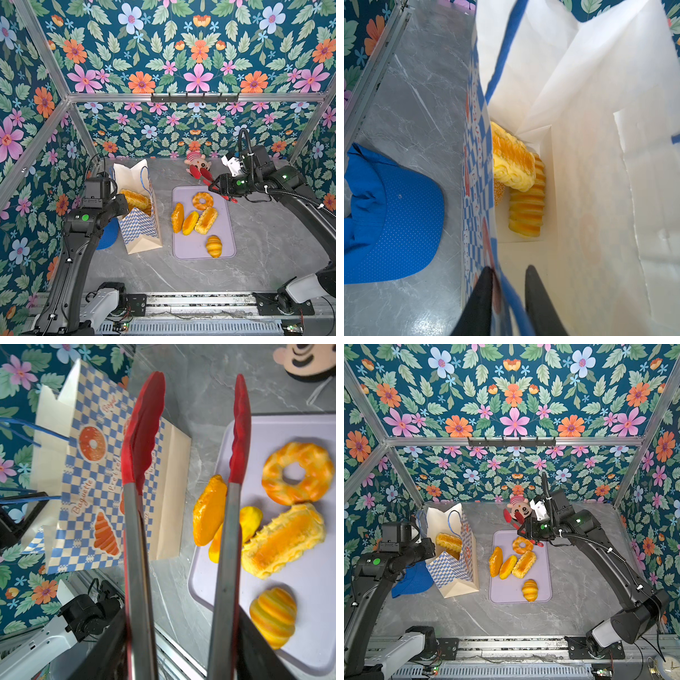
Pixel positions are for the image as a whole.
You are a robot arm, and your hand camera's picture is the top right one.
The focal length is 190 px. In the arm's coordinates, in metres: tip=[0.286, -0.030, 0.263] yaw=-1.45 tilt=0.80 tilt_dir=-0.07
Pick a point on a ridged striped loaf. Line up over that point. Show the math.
Ridged striped loaf: at (526, 209)
Going straight down, the gripper lands at: (509, 278)
Error right in the image ≈ 0.068 m
Error up in the image ≈ 0.057 m
Image right, in the arm's axes = (cos(yaw), sin(yaw)) = (cos(-1.45), sin(-1.45)) = (0.121, -0.993)
Image up, in the arm's axes = (-sin(yaw), cos(yaw)) = (0.993, 0.121)
Move = error right · image right + error up · image up = 0.068 · (0.121, -0.993) + 0.057 · (0.993, 0.121) = (0.065, -0.061) m
Goal = tip + move = (0.286, -0.030) + (0.065, -0.061) = (0.351, -0.091) m
Length of the move = √(0.065² + (-0.061)²) = 0.089 m
Lined up before moving (within 0.02 m)? 0.089 ≥ 0.02, so no
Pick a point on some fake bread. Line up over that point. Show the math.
Fake bread: at (512, 160)
Going straight down, the gripper lands at: (509, 278)
Error right in the image ≈ 0.028 m
Error up in the image ≈ 0.105 m
Image right, in the arm's axes = (cos(yaw), sin(yaw)) = (cos(-1.45), sin(-1.45)) = (0.121, -0.993)
Image up, in the arm's axes = (-sin(yaw), cos(yaw)) = (0.993, 0.121)
Move = error right · image right + error up · image up = 0.028 · (0.121, -0.993) + 0.105 · (0.993, 0.121) = (0.108, -0.015) m
Goal = tip + move = (0.286, -0.030) + (0.108, -0.015) = (0.394, -0.045) m
Length of the move = √(0.108² + (-0.015)²) = 0.109 m
Lined up before moving (within 0.02 m)? 0.109 ≥ 0.02, so no
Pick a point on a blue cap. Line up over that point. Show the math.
Blue cap: at (391, 215)
Going straight down, the gripper lands at: (509, 278)
Error right in the image ≈ -0.137 m
Error up in the image ≈ 0.049 m
Image right, in the arm's axes = (cos(yaw), sin(yaw)) = (cos(-1.45), sin(-1.45)) = (0.121, -0.993)
Image up, in the arm's axes = (-sin(yaw), cos(yaw)) = (0.993, 0.121)
Move = error right · image right + error up · image up = -0.137 · (0.121, -0.993) + 0.049 · (0.993, 0.121) = (0.032, 0.142) m
Goal = tip + move = (0.286, -0.030) + (0.032, 0.142) = (0.318, 0.112) m
Length of the move = √(0.032² + 0.142²) = 0.146 m
Lined up before moving (within 0.02 m)? 0.146 ≥ 0.02, so no
